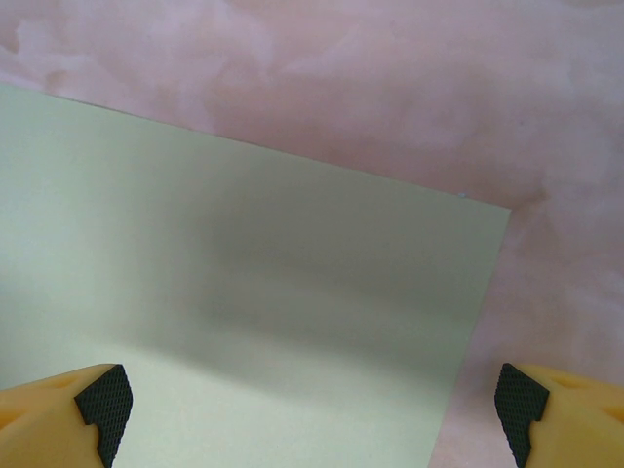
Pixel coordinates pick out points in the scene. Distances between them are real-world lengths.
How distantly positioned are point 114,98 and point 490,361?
0.127m

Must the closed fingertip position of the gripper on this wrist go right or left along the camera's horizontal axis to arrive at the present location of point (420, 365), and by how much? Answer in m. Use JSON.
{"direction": "right", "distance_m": 0.028}

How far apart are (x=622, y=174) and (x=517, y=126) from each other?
1.04 inches

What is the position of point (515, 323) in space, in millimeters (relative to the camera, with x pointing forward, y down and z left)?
(97, 22, -52)

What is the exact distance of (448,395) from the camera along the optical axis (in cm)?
10.1

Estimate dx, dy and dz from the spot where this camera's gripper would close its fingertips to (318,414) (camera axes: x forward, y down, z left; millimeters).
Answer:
(15, 15, -1)

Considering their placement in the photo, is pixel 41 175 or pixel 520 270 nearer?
pixel 520 270

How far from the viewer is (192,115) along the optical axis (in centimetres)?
10.6

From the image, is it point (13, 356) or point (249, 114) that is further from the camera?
point (13, 356)

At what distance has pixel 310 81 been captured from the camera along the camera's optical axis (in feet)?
0.328

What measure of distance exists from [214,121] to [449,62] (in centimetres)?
6.3

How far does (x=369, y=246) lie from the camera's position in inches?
3.99

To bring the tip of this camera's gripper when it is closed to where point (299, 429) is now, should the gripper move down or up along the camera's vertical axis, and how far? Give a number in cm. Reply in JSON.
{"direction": "down", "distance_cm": 2.0}

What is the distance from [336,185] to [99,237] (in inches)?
2.88

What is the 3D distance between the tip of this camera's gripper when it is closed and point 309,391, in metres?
0.017

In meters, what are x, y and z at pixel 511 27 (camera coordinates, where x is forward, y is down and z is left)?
(0.090, -0.050, -0.048)

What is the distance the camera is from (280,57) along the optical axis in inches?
3.97

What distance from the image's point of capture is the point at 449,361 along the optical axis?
0.329 ft

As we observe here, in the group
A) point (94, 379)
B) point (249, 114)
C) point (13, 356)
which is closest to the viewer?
point (94, 379)

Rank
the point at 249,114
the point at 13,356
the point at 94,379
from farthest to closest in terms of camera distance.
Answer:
the point at 13,356 → the point at 249,114 → the point at 94,379

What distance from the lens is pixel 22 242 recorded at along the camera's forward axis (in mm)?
120

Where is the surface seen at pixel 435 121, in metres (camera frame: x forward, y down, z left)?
(0.095, -0.029, -0.031)

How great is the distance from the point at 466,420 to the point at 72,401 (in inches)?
3.67

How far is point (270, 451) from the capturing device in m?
0.112

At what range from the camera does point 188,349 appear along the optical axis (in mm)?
113

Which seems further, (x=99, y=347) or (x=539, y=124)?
(x=99, y=347)
